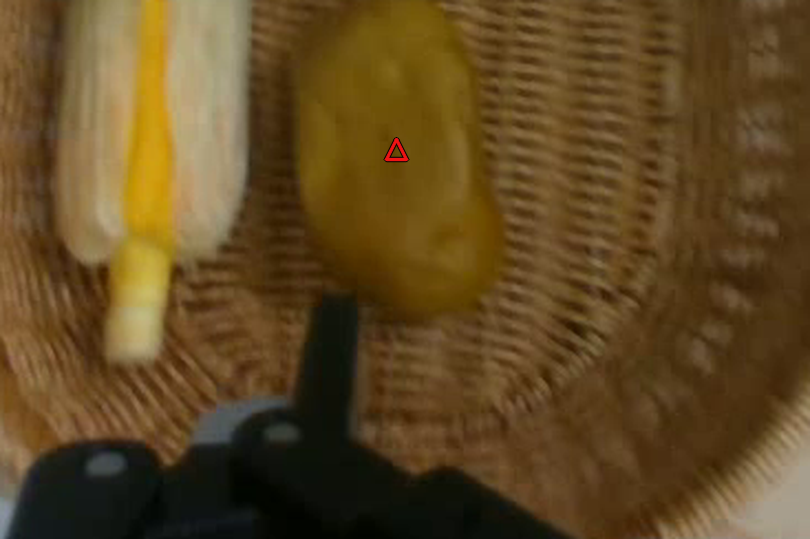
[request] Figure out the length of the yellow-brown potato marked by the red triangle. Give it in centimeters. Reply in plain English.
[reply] That's around 9.0 cm.
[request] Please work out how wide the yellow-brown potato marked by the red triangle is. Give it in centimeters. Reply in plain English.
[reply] The yellow-brown potato marked by the red triangle: about 5.2 cm.
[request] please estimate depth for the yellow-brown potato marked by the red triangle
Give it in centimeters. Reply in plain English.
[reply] Depth: 36.1 cm.
